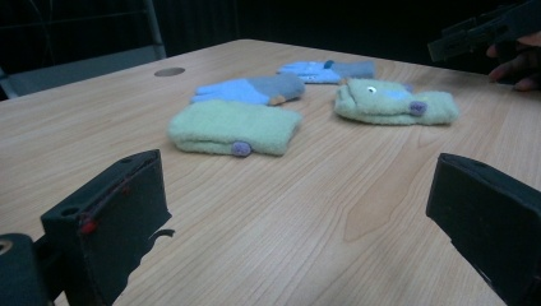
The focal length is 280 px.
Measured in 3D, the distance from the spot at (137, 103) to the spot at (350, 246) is 31 cm.
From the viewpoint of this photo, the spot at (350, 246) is 16 cm away.
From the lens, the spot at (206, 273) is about 15 cm away.
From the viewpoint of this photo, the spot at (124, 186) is 7 cm away.
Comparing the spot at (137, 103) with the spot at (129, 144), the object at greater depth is the spot at (137, 103).
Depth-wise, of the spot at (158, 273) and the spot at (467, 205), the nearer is the spot at (467, 205).
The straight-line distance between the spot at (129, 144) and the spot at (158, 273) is 15 cm.
